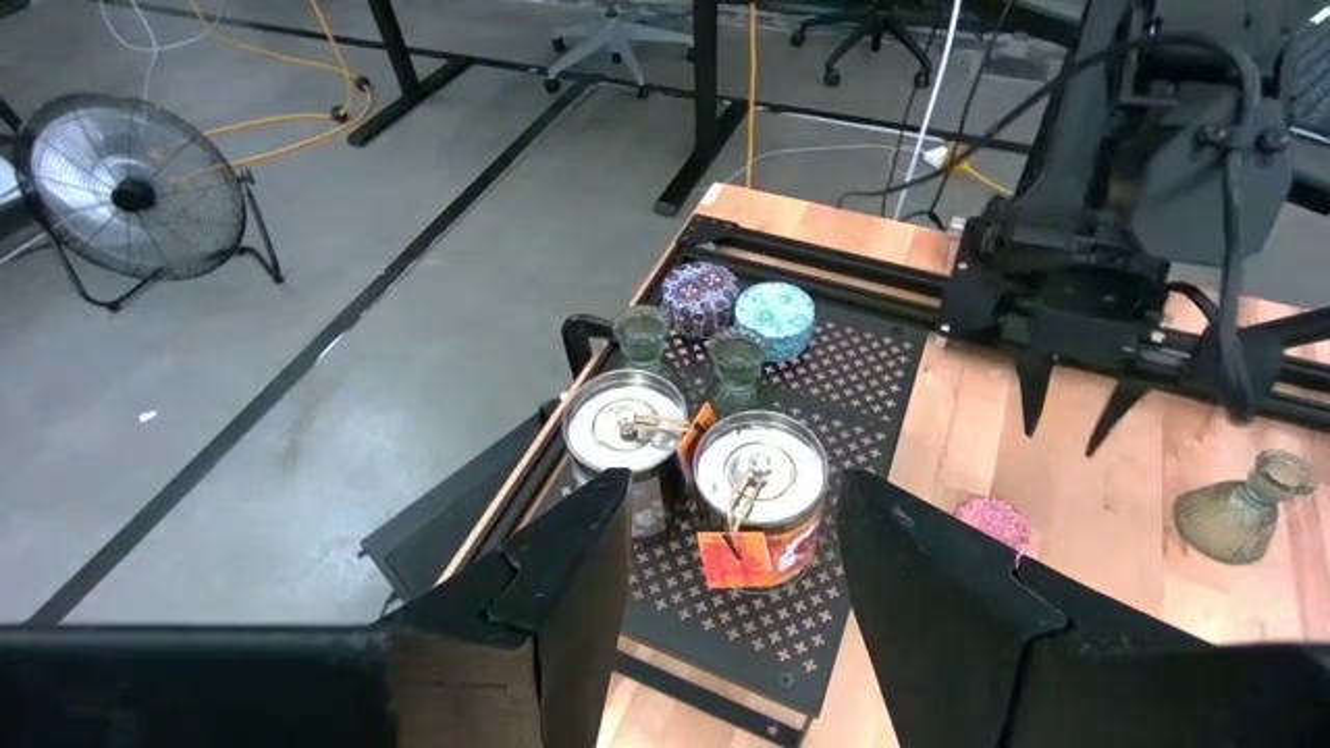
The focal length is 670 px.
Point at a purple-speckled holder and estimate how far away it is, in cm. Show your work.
Pixel: (699, 289)
Edge pixels: (663, 300), (734, 300)
Size in the image = 734 − 663 = 71 px
Actual size ≈ 5.7 cm
Depth = focal length × actual size / size in the image = 670 × 5.7 / 71 = 53.8 cm
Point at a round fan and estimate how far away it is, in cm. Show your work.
Pixel: (131, 183)
Edge pixels: (133, 100), (133, 275)
Size in the image = 275 − 100 = 175 px
Actual size ≈ 48.9 cm
Depth = focal length × actual size / size in the image = 670 × 48.9 / 175 = 187.2 cm
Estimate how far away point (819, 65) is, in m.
2.96
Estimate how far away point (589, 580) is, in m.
0.07
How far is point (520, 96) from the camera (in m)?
2.87
